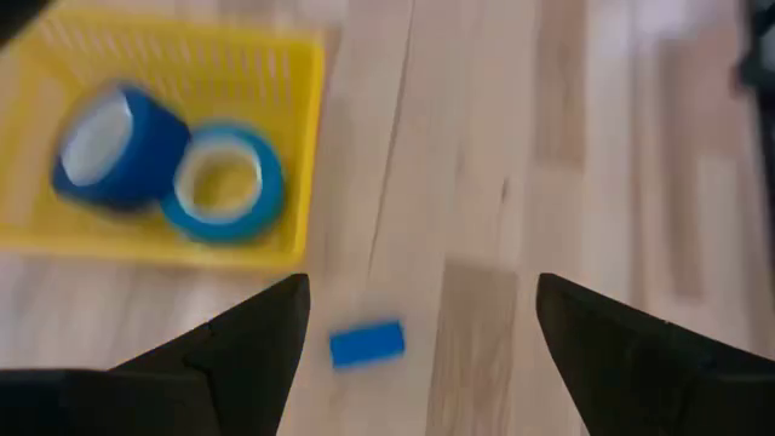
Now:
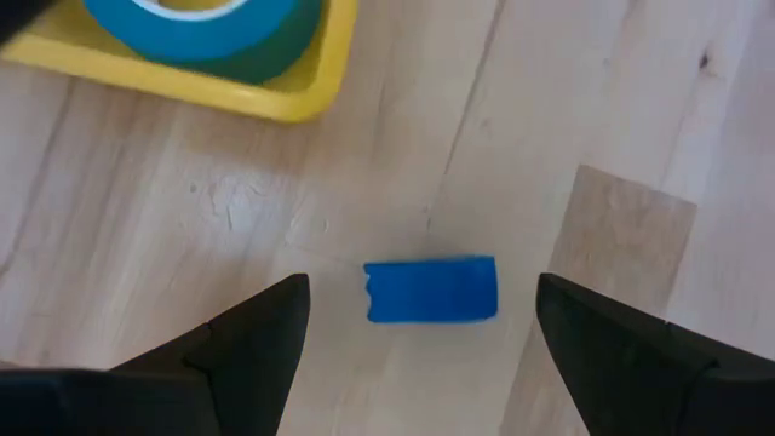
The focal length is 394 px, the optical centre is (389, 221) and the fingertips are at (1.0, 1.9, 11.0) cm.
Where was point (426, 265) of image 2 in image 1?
[362, 332]
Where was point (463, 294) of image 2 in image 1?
[383, 343]
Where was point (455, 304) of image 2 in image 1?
[380, 349]
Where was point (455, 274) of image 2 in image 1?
[378, 333]
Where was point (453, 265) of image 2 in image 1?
[376, 329]
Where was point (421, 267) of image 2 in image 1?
[359, 333]
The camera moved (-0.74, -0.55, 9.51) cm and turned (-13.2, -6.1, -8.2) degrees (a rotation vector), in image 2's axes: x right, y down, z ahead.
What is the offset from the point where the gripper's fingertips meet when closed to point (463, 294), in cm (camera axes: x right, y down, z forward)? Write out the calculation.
Match in image 1: (383, 343)
Lens distortion: small
Corrected for the turn = (383, 343) rotated by (13.2, 6.1, 8.2) degrees = (414, 250)
Disparity in x = 414 - 463 = -49 px
Pixels from centre = 414 - 389 = 25 px
Depth = (focal length × move right - pixels from centre × move ahead) / disparity = (394 × (-0.74) - 25 × 9.51) / (-49) = (-291.56 - 237.75) / (-49) = -529.31 / (-49) = 10.8 cm
Right of the camera = (x - centre x) × depth / focal length = (463 - 389) × 10.8 / 394 = 2.0 cm
Down from the camera = (y - centre y) × depth / focal length = (294 - 221) × 10.8 / 394 = 2.0 cm
Offset = (right, down, depth) - fingertips = (2.0, 2.0, 10.8) - (1.0, 1.9, 11.0) = (1.0, 0.1, -0.2) cm
Between the fingers? yes
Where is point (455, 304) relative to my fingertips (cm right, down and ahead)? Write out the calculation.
Match in image 1: (380, 349)
Lens distortion: small
Corrected for the turn = (380, 349) rotated by (13.2, 6.1, 8.2) degrees = (410, 255)
Disparity in y = 255 - 304 = -49 px
Pixels from centre = 255 - 221 = 34 px
Depth = (focal length × move down - pixels from centre × move ahead) / disparity = (394 × (-0.55) - 34 × 9.51) / (-49) = (-216.7 - 323.34) / (-49) = -540.04 / (-49) = 11.0 cm
Right of the camera = (x - centre x) × depth / focal length = (455 - 389) × 11.0 / 394 = 1.8 cm
Down from the camera = (y - centre y) × depth / focal length = (304 - 221) × 11.0 / 394 = 2.3 cm
Offset = (right, down, depth) - fingertips = (1.8, 2.3, 11.0) - (1.0, 1.9, 11.0) = (0.8, 0.4, 0.0) cm
Between the fingers? yes
